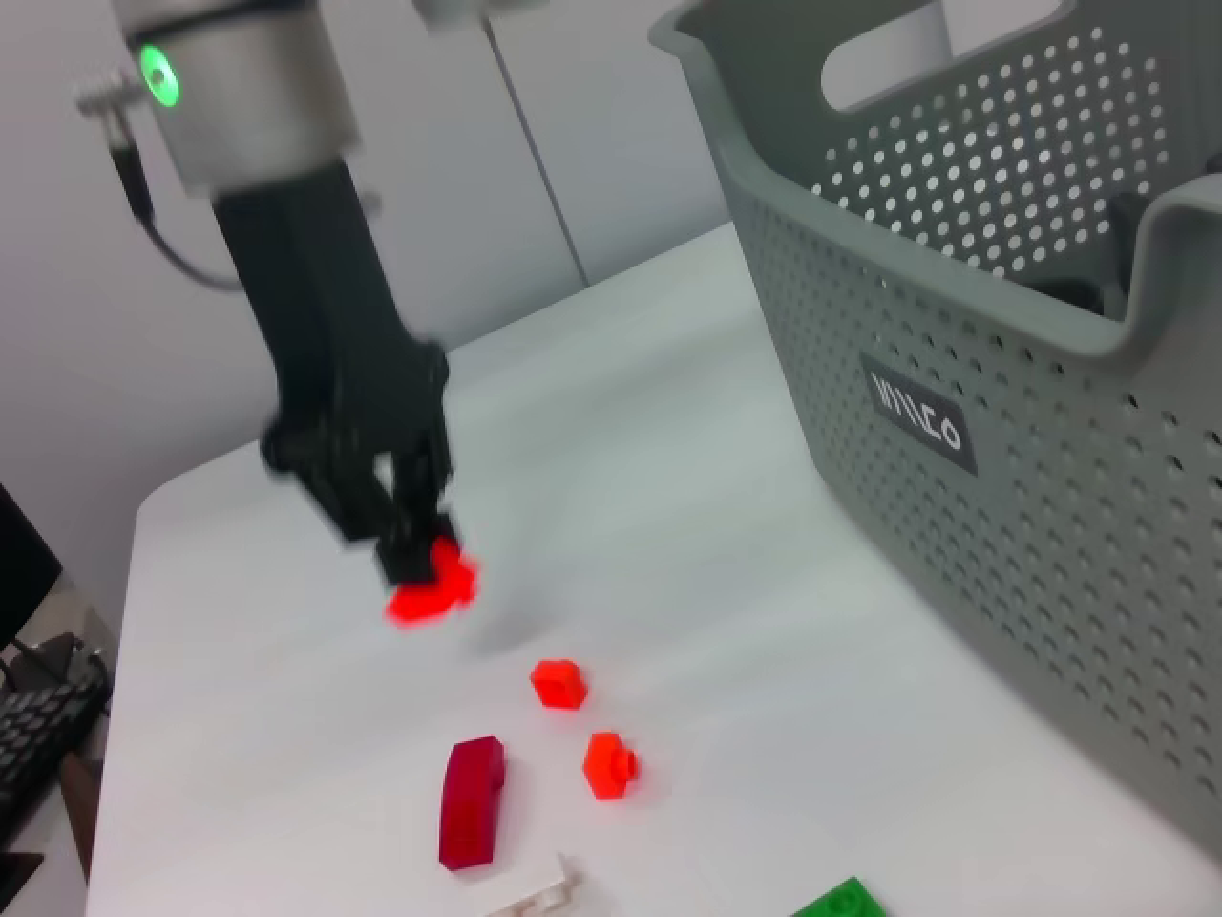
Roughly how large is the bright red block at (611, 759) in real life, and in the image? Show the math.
True size ~ 2.0 cm
Edges: (611, 734), (611, 797)
Size in the image = 797 - 734 = 63 px
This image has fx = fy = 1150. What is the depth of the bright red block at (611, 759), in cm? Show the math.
Depth = focal length * true size / size in the image = 1150 * 2.0 / 63 = 36.5 cm
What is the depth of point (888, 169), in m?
0.473
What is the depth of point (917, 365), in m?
0.307
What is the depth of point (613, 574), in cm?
48.3
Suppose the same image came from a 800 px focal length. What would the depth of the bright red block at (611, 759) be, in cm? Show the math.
Depth = focal length * true size / size in the image = 800 * 2.0 / 63 = 25.4 cm
